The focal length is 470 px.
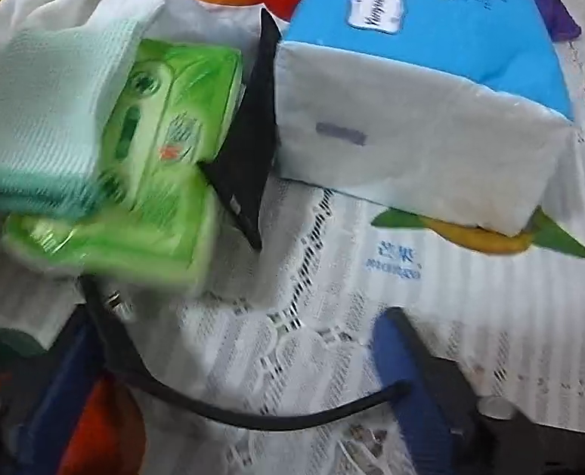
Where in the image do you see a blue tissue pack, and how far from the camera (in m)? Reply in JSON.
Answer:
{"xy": [427, 57], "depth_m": 0.113}

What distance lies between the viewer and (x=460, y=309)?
13.4 cm

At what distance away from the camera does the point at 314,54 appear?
0.116m

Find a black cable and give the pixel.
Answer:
(268, 416)

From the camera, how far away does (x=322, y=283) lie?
0.447 ft

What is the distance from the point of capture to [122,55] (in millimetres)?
112

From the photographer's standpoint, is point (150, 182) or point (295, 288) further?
point (295, 288)

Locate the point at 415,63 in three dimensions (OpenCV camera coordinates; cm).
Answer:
(3.3, -4.4, 11.2)

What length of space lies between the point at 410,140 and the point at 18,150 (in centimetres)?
10.9

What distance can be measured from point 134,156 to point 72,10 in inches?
2.36

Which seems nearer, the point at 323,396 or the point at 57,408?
the point at 57,408

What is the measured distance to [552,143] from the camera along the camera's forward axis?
0.115m

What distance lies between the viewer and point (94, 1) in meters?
0.126

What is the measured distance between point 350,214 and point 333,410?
2.53 inches

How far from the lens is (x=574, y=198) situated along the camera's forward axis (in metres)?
0.165

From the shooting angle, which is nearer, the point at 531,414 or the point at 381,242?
the point at 531,414

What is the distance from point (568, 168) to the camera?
0.571ft

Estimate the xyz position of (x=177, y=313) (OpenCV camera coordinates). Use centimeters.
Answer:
(-3.2, 2.2, 12.8)

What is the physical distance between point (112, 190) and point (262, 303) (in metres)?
0.052
